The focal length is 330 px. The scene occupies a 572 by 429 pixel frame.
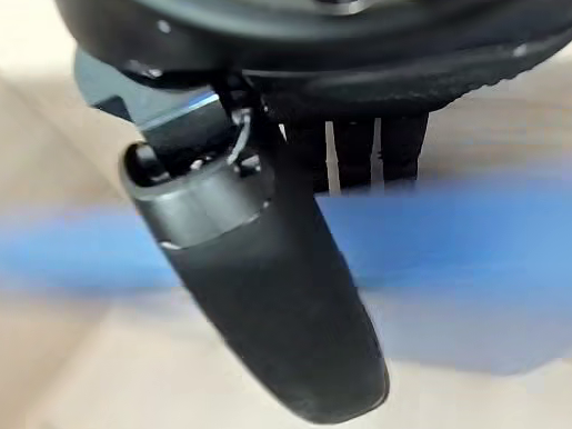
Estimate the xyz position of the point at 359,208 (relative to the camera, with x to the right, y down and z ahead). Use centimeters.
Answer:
(2.2, -0.2, 10.0)

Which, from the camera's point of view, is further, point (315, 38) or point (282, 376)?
point (282, 376)

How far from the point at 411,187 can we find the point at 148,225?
0.07 m

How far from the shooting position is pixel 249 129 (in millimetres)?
61

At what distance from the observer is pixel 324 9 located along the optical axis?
0.153 feet

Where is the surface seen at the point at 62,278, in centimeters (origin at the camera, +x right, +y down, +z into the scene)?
(-6.6, 1.9, 10.7)

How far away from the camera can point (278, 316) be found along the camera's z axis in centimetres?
6.9

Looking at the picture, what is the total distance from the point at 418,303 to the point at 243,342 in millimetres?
59

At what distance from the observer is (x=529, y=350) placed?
0.471 ft

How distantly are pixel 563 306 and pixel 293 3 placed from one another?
0.11 metres

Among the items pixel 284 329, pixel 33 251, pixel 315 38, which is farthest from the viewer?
pixel 33 251

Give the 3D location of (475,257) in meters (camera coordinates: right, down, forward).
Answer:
(0.049, 0.011, 0.084)

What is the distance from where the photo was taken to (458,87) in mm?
63

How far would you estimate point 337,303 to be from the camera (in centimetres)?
7.4

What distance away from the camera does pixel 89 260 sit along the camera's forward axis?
10.2cm

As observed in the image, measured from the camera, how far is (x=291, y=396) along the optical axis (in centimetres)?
8.7

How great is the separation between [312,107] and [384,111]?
0.055 ft

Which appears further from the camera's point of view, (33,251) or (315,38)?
(33,251)

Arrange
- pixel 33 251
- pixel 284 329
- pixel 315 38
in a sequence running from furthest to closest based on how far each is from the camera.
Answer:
pixel 33 251 > pixel 284 329 > pixel 315 38

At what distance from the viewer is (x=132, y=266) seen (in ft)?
0.32

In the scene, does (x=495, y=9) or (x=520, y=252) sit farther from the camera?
(x=520, y=252)

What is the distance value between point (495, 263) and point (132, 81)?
0.300ft
